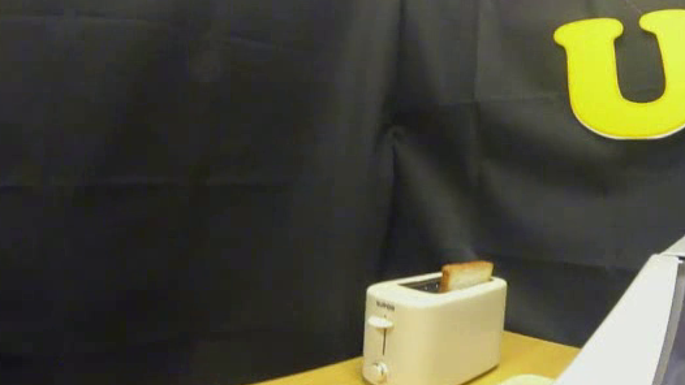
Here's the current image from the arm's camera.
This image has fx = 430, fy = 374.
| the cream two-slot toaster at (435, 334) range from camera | 474mm |
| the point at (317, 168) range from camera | 961mm |
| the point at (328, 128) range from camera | 983mm |
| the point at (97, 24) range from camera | 687mm |
